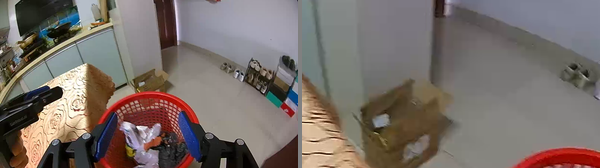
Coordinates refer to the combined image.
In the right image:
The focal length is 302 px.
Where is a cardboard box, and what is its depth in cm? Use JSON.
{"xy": [401, 128], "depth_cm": 97.6}
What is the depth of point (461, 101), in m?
1.495
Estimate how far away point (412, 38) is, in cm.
102.9
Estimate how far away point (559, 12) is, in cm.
182.5
